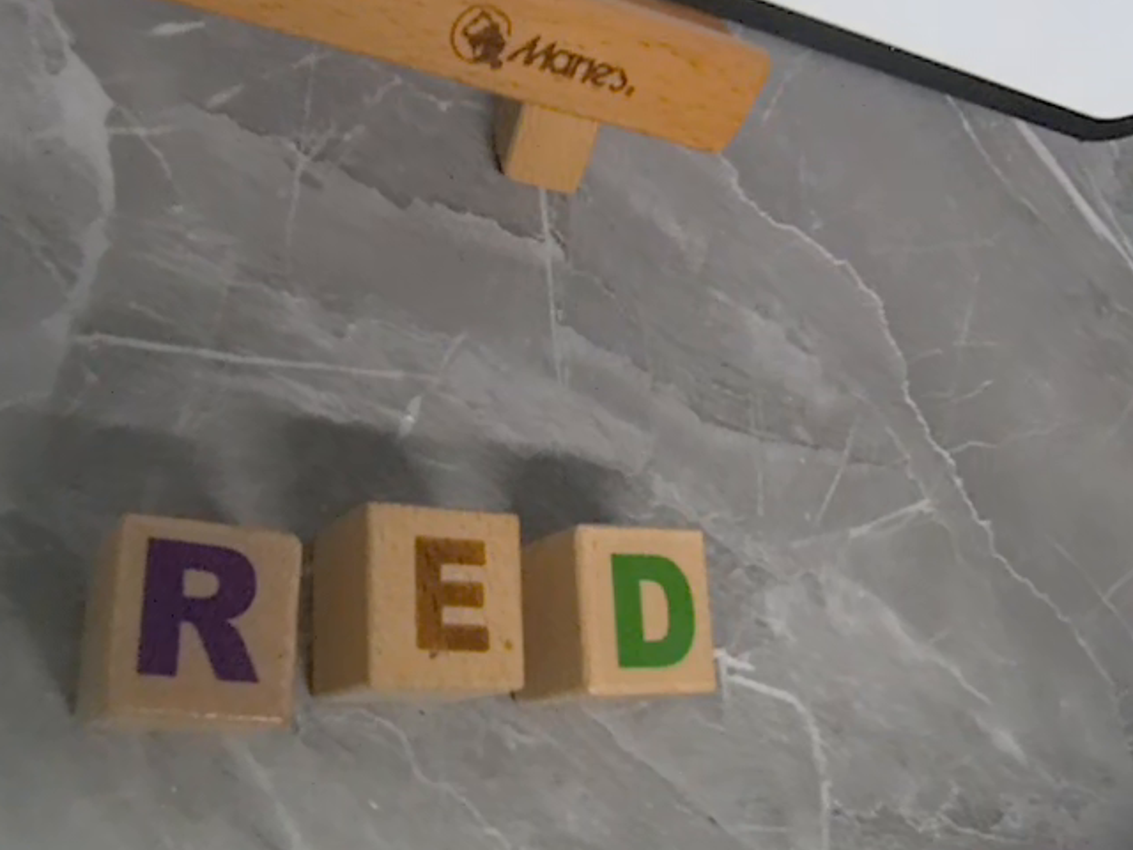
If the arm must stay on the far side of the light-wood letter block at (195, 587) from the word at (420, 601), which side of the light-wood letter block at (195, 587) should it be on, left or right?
left
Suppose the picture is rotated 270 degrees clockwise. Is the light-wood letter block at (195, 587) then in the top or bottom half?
bottom
